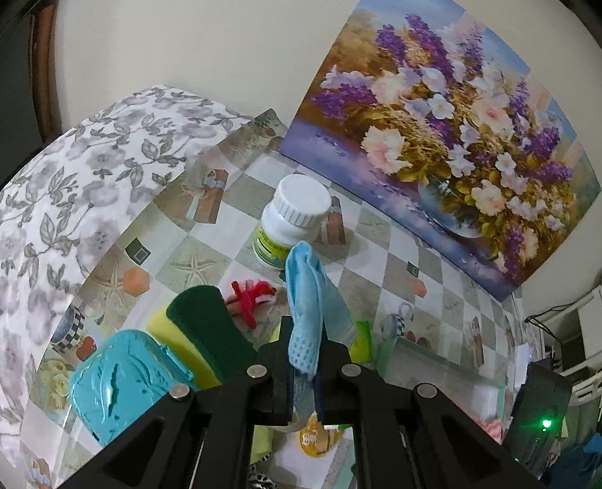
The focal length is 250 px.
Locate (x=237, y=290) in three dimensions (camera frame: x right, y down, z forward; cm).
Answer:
(-6.0, 4.3, 22.6)

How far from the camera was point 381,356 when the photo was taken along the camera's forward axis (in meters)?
0.250

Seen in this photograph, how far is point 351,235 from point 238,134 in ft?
0.768

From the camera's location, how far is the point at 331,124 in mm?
349

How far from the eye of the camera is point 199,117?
0.389 meters

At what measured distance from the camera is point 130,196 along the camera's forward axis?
25.7 centimetres

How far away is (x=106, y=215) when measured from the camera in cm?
23.0

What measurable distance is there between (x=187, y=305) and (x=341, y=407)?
13.9 cm

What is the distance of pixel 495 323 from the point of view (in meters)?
0.377

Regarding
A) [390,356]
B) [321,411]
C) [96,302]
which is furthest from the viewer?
[390,356]

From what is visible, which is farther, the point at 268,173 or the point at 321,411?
the point at 268,173

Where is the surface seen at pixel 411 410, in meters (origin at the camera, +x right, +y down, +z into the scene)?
(0.035, 0.050, 0.058)

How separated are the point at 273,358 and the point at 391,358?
0.233 m

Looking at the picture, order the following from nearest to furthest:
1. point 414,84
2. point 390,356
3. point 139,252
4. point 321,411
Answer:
1. point 321,411
2. point 139,252
3. point 390,356
4. point 414,84

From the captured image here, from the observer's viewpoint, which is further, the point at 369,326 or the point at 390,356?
the point at 369,326

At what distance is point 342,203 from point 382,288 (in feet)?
0.481

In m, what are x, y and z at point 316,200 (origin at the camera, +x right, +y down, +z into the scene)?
(0.013, -0.038, 0.210)

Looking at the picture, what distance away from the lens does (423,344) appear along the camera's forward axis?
290mm

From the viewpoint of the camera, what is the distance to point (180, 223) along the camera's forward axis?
0.257m

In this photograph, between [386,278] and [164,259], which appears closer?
[164,259]

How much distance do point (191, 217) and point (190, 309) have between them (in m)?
0.141

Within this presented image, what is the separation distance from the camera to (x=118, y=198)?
0.814 feet

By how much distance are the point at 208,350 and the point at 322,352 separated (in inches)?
4.05
